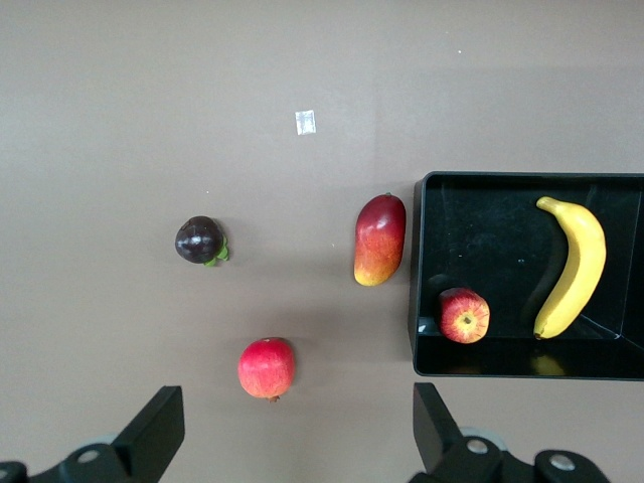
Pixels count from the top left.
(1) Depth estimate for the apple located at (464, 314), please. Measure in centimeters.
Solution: 48.7
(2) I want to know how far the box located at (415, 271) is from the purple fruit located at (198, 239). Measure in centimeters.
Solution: 27.6
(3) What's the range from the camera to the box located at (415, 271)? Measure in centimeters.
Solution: 49.1
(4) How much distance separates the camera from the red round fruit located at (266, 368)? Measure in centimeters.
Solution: 50.7
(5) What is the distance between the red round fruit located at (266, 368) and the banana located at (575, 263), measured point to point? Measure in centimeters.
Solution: 42.8
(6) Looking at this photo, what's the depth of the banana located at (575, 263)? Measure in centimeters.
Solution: 50.9
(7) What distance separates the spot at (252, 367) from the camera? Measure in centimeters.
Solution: 50.8
